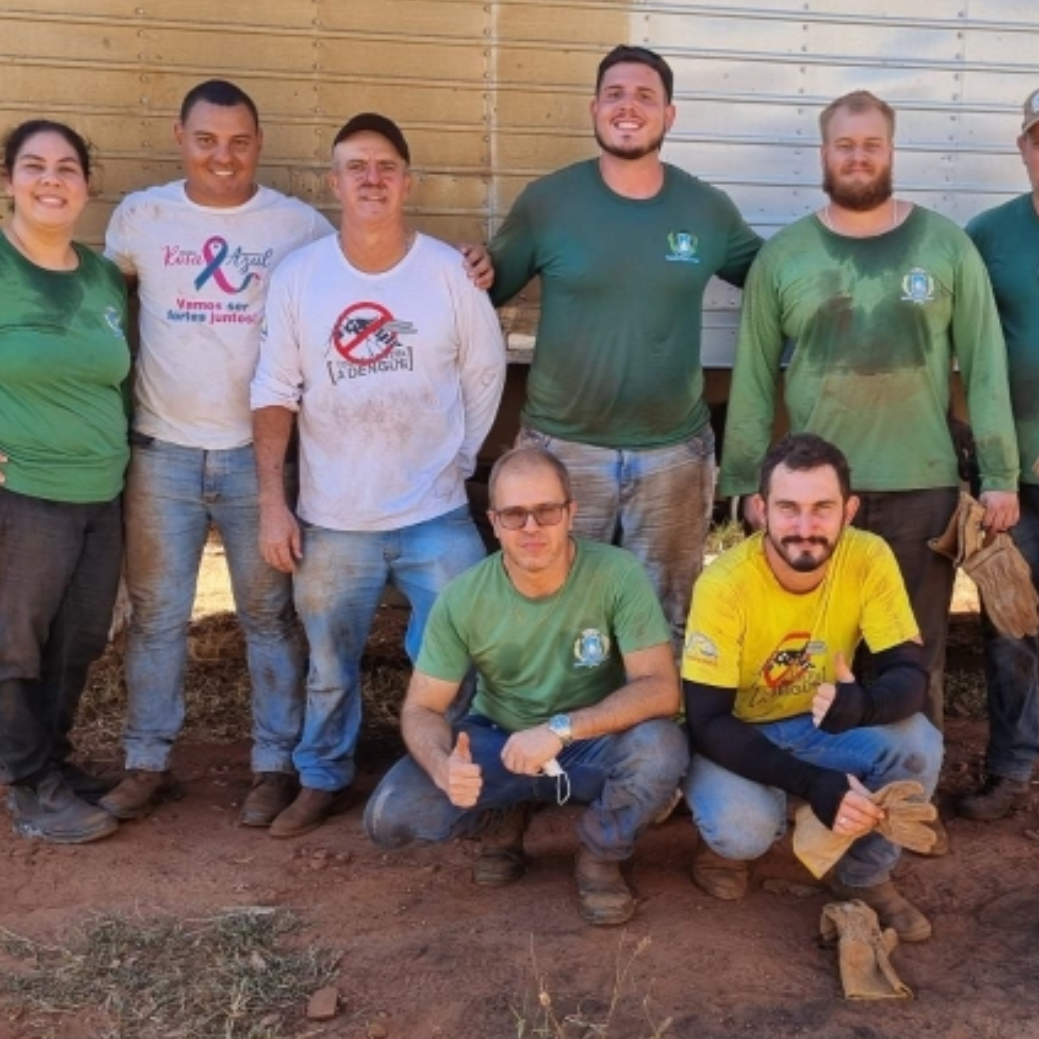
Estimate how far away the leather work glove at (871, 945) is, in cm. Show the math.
Opposite edges: (848, 901), (876, 1000)
Actual span ≈ 22.7 cm
Span in the image = √((876 - 848)² + (1000 - 901)²) = 103 px
Focal length ≈ 1420 px
Depth = focal length × actual span / span in the image = 1420 × 22.7 / 103 = 313.0 cm
